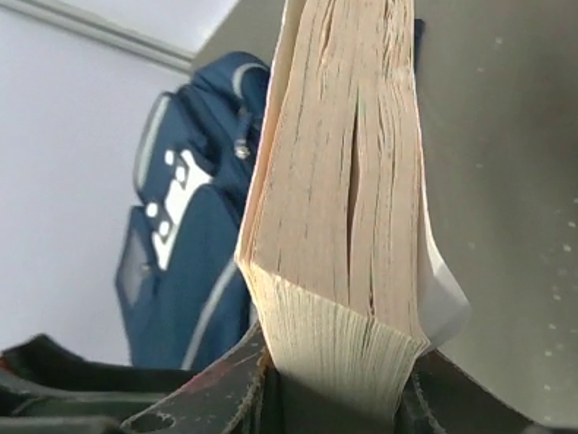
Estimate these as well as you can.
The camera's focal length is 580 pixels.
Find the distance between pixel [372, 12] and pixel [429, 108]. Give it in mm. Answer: 274
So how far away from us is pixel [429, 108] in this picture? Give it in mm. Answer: 382
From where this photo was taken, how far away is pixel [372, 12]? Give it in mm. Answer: 121
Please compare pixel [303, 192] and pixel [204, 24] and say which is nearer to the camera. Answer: pixel [303, 192]
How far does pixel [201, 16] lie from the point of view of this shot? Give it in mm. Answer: 898
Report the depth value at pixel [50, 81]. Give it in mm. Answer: 897
